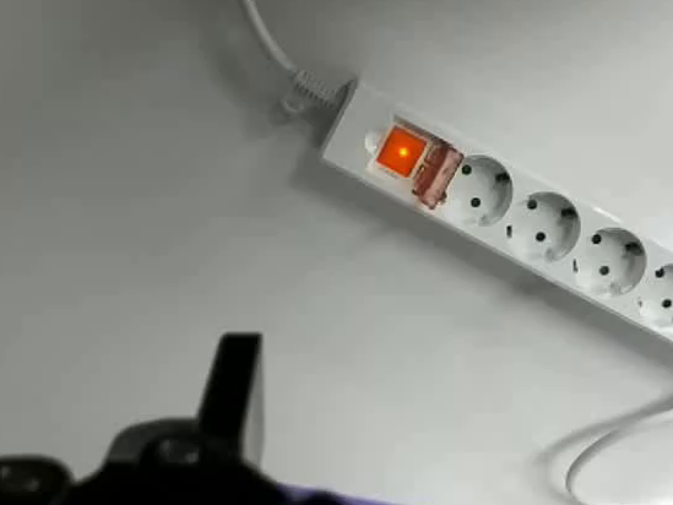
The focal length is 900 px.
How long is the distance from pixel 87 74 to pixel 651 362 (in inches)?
14.60

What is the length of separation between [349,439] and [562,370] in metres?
0.137

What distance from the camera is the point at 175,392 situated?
55.0cm

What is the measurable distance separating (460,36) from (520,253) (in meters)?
0.124

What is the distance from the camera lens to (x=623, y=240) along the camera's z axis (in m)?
0.496

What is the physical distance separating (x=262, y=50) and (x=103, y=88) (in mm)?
91

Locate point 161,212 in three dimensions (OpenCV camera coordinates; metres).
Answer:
(-0.101, -0.023, 0.521)

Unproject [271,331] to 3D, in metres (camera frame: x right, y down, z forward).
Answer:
(-0.039, 0.048, 0.540)

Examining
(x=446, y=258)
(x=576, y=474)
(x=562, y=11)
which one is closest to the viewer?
(x=562, y=11)

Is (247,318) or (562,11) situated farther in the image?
(247,318)

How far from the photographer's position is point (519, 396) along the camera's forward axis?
550 millimetres

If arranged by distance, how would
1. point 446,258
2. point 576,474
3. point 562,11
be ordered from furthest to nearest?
point 576,474
point 446,258
point 562,11

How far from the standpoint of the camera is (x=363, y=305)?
1.757 ft

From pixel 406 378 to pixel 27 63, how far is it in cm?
28.4

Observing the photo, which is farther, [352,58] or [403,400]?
[403,400]

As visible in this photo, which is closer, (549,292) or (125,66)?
(125,66)

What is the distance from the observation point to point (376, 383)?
548 mm

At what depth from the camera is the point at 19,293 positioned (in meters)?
0.533

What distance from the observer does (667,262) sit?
49.1 cm

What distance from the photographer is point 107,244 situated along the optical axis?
526 millimetres

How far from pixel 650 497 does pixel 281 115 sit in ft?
1.091

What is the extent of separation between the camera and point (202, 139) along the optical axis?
510 millimetres

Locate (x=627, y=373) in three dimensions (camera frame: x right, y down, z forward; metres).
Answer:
(0.177, 0.074, 0.546)
